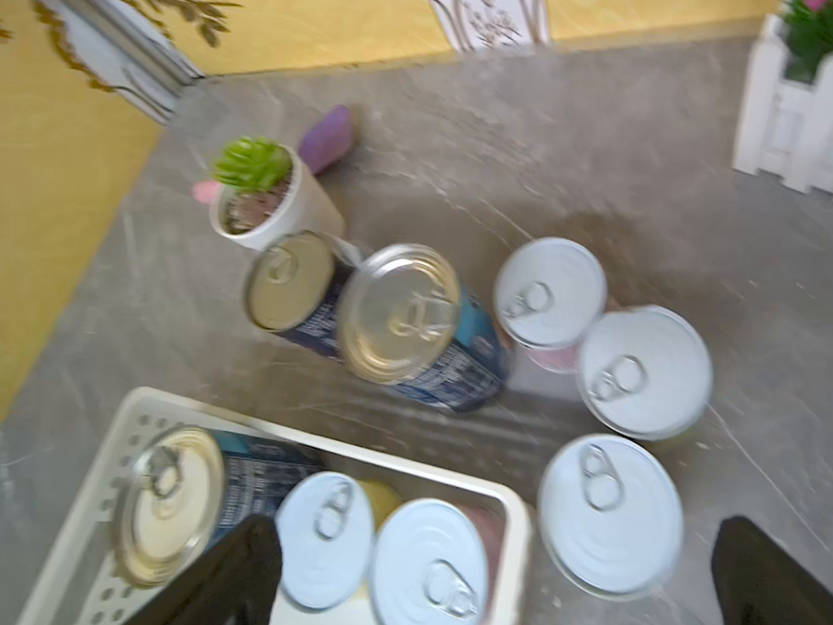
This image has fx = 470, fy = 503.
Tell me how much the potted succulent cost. I can't tell what the potted succulent cost from a photo.
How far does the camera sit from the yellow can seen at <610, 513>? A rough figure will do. 10 inches
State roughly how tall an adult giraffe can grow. An adult giraffe can grow to about 5 to 6 metres tall.
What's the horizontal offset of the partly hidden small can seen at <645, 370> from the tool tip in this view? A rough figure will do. Right: 4 inches
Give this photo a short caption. Tins around and inside a basket
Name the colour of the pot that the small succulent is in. The succulent's pot is white.
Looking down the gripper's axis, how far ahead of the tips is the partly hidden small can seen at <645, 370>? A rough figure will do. 6 inches
